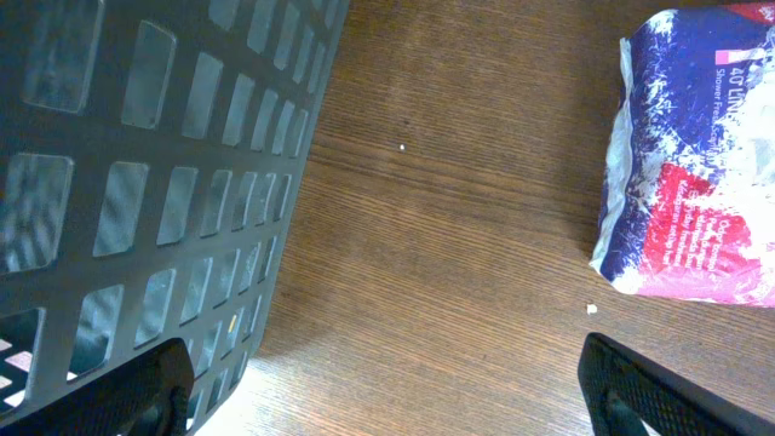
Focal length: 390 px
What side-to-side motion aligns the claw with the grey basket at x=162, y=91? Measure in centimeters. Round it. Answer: left: 6 cm
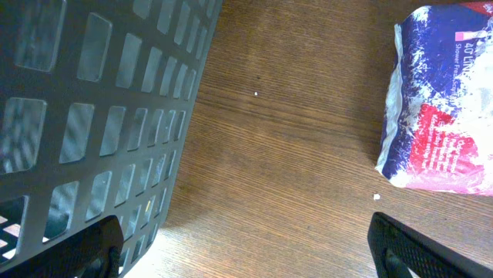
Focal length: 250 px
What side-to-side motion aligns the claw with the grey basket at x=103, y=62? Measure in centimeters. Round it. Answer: left: 6 cm
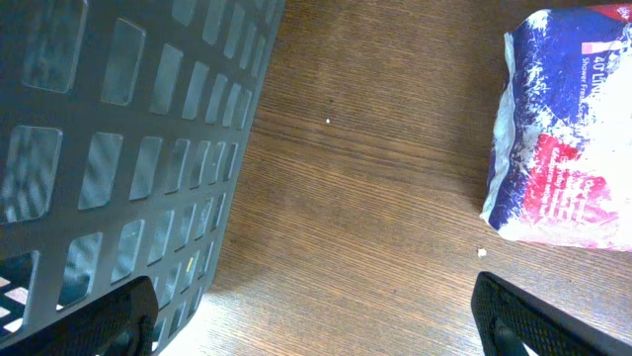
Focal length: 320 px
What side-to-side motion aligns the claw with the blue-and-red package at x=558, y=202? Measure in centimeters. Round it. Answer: right: 13 cm
